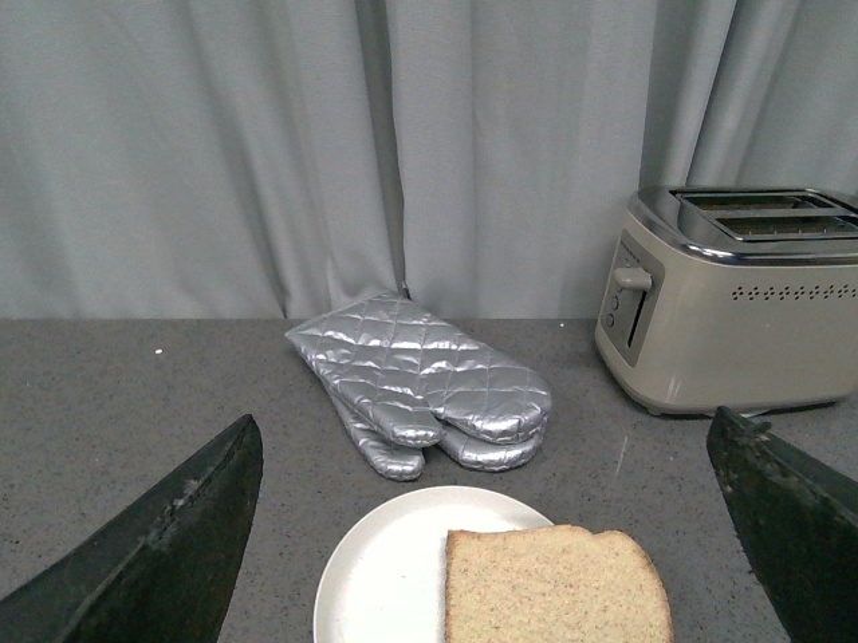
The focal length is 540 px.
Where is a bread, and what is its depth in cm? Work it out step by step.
Pixel: (565, 583)
Opposite edges: (447, 584), (661, 584)
Apparent span = 661 − 447 = 214 px
Physical span ≈ 13.9 cm
Distance = focal length × physical span ÷ apparent span = 540 × 13.9 ÷ 214 = 35.1 cm
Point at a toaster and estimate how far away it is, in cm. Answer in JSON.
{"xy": [728, 308], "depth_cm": 44.5}
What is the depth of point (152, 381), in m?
0.56
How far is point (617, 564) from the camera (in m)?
0.35
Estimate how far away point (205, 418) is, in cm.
51.3
